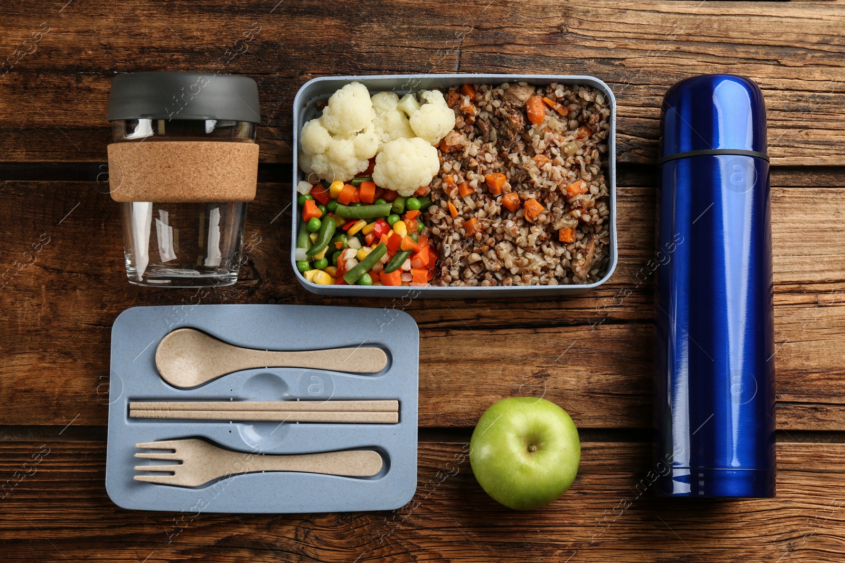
Query: How far from the chopstick @ (x=271, y=405) is the grey plastic lunch box @ (x=428, y=82) in centimeters? Round it. Leave out the unit.
Result: 22
Query: Now find how far point (x=557, y=265) is from the pair of chopsticks @ (x=271, y=410). (Unit: centimeters) Round it. Leave out the unit.
Result: 19
Query: Say how far the blue thermos @ (x=716, y=294) is from the cutlery tray @ (x=268, y=388). (Unit: centimeters) Round it. Leave out the unit.
Result: 27
Query: If I'm looking through this camera, how far away is the cutlery tray in centimeters? Round it. Leave out the unit.
Result: 42
Query: Let me know the depth of the wooden fork. (Unit: centimeters) Round it. Leave out the unit.
Result: 41
Query: Please tell me the depth of the blue thermos as seen from the camera. (Unit: centimeters) Round it. Leave out the unit.
Result: 39
